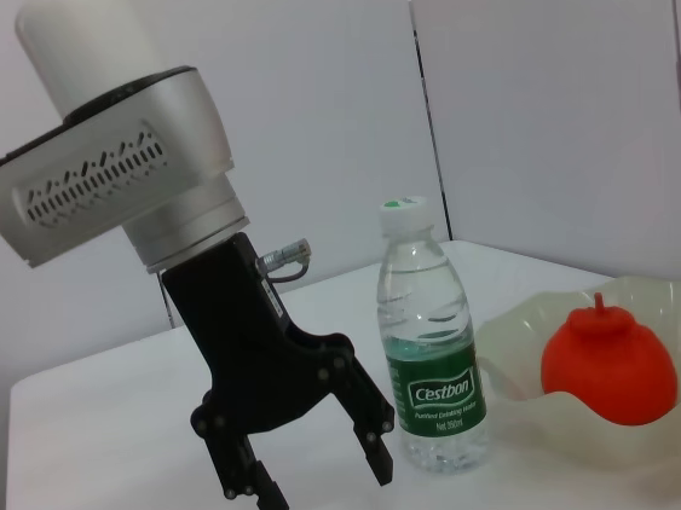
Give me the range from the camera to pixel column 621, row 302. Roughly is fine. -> 59 centimetres
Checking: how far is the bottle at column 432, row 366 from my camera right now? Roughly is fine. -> 46 centimetres
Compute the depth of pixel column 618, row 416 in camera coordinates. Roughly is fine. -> 48 centimetres
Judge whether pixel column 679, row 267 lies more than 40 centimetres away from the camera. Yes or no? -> yes
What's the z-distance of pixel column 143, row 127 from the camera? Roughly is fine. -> 32 centimetres
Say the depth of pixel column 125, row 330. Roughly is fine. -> 89 centimetres
